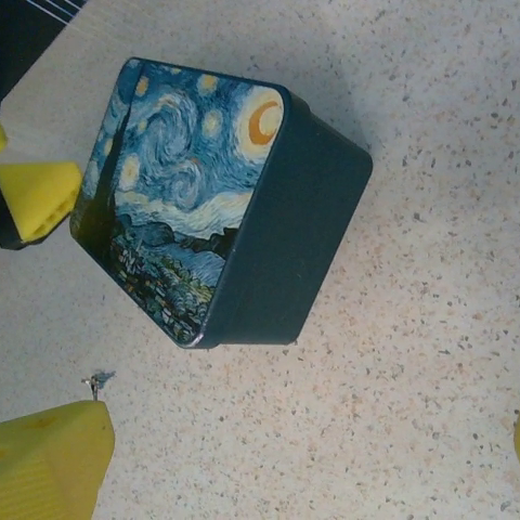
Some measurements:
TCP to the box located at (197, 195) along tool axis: 134 millimeters.
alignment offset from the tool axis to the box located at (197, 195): Left by 55 millimeters, up by 10 millimeters.
